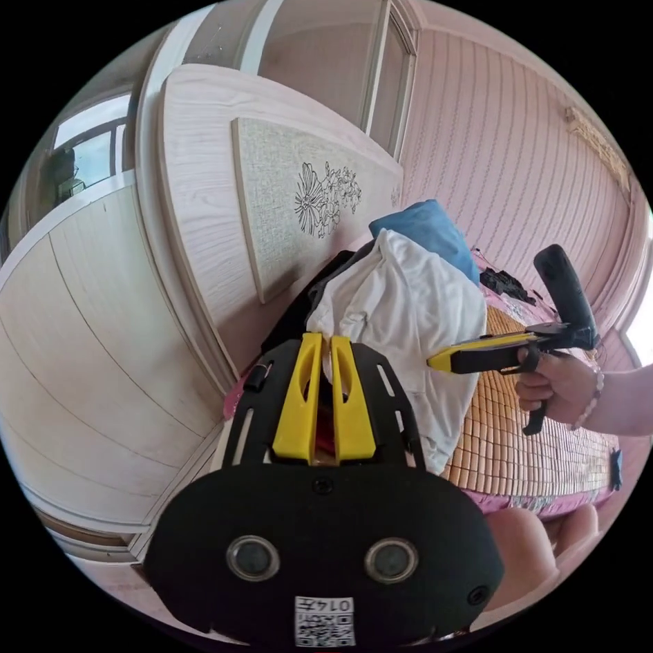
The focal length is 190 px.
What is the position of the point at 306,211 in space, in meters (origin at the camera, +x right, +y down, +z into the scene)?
(-0.051, -0.290, 0.442)

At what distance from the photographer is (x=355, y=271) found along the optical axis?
26.2 centimetres

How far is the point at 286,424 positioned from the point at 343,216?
0.70m

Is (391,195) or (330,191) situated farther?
(391,195)

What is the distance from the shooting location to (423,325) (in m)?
0.25

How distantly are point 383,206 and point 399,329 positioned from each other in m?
1.11

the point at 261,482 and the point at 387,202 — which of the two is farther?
the point at 387,202

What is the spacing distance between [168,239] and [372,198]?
0.92 m

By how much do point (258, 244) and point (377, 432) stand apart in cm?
37.5

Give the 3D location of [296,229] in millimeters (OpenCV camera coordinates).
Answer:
(-73, -231, 432)

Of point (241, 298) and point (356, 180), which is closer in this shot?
point (241, 298)

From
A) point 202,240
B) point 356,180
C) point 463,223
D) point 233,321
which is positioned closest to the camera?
point 202,240

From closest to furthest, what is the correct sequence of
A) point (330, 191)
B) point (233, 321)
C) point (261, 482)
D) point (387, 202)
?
point (261, 482)
point (233, 321)
point (330, 191)
point (387, 202)

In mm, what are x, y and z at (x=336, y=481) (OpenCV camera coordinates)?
(3, 45, 46)

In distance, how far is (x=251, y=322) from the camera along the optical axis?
402mm

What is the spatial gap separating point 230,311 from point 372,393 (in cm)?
33.3

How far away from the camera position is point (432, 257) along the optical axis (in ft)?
0.99

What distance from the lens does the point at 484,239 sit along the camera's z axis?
1474 mm

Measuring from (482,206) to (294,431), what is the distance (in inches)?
89.94

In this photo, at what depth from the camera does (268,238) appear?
36.4 cm

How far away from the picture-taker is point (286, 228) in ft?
1.32

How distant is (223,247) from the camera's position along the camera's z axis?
28.0cm

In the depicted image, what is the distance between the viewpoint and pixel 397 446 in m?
0.06
